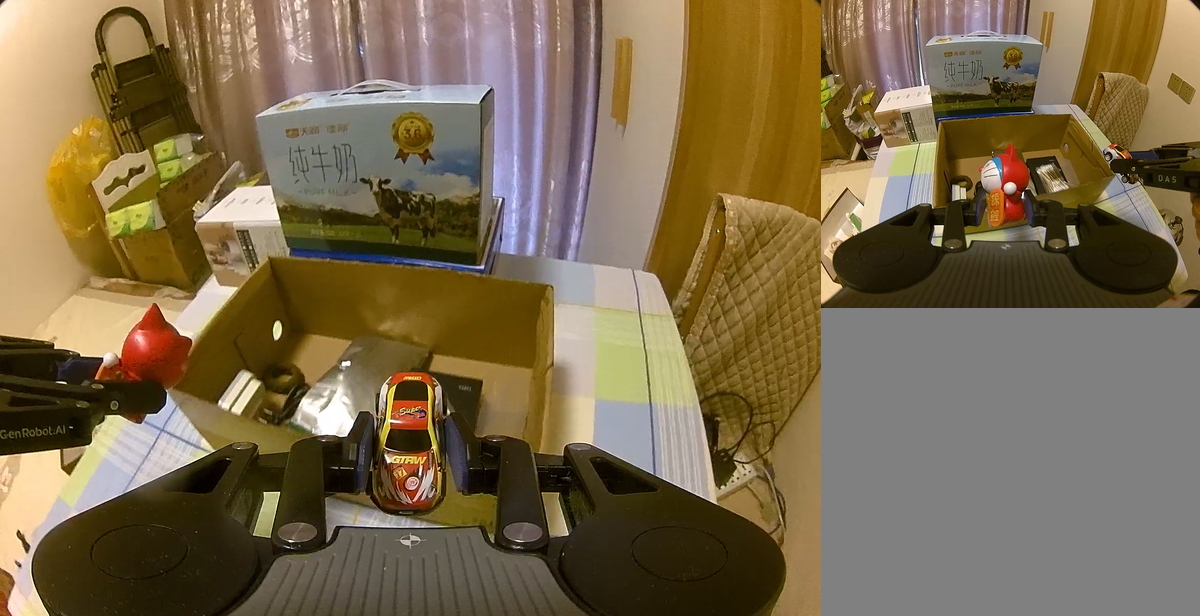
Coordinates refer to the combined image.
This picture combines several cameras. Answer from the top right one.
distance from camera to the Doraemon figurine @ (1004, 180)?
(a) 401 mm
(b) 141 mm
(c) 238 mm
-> b
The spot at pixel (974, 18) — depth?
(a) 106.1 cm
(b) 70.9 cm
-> a
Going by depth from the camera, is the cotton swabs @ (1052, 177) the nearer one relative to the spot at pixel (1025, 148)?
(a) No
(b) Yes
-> b
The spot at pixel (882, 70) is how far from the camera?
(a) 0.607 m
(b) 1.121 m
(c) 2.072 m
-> b
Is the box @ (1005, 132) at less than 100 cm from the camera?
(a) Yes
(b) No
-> a
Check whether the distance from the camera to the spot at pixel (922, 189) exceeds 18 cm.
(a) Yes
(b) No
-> a
